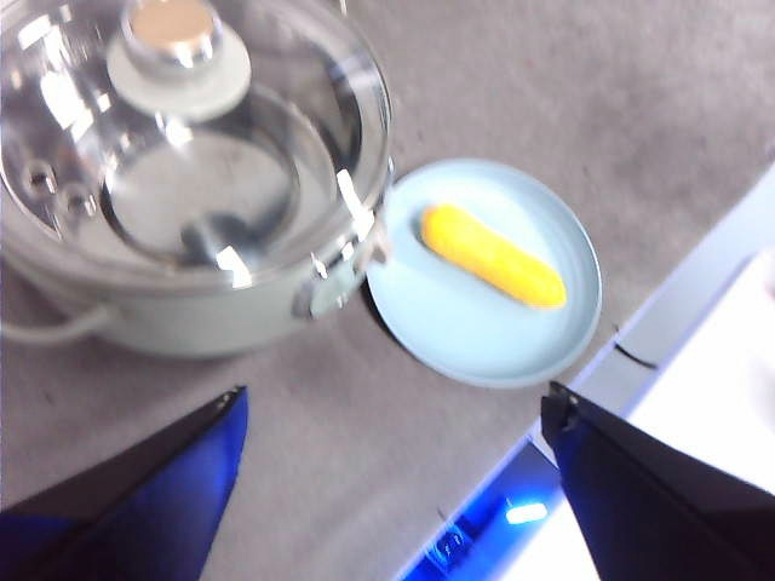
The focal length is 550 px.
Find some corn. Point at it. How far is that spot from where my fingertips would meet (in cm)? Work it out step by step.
Where the fingertips would meet: at (396, 402), depth ≈ 13.3 cm
Corn: at (453, 233), depth ≈ 42.4 cm
Ahead = object depth - fingertip depth = 42.4 - 13.3 = 29.1 cm
Right of the fingertips ≈ 4.4 cm
Down from the fingertips ≈ -7.2 cm
Total distance = √(ahead² + right² + down²) = √(29.1² + 4.4² + (-7.2)²) = 30.3 cm
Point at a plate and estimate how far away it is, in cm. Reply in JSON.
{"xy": [469, 332], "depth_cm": 43.2}
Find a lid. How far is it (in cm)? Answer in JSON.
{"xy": [195, 144], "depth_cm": 39.8}
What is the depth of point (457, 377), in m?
0.412
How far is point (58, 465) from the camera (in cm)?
35.6
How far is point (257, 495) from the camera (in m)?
0.092
